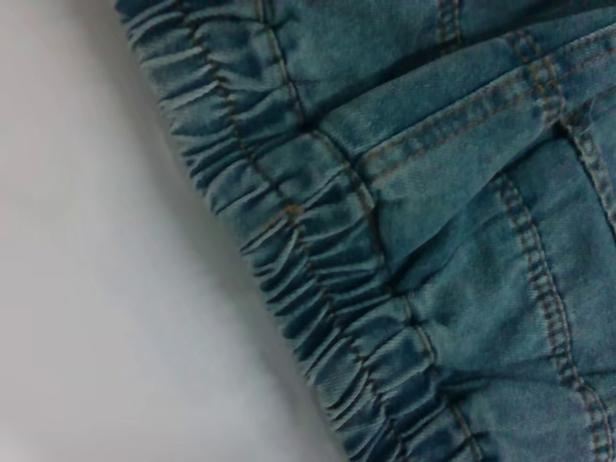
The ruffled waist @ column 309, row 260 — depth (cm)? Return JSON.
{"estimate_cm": 19.0}
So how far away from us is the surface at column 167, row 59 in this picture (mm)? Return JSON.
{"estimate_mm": 177}
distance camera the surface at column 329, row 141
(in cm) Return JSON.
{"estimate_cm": 18.8}
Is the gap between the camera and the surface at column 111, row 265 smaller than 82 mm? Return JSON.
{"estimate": false}
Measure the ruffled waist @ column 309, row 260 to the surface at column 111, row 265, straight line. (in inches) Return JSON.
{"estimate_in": 2.4}
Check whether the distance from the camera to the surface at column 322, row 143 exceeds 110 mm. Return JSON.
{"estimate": true}
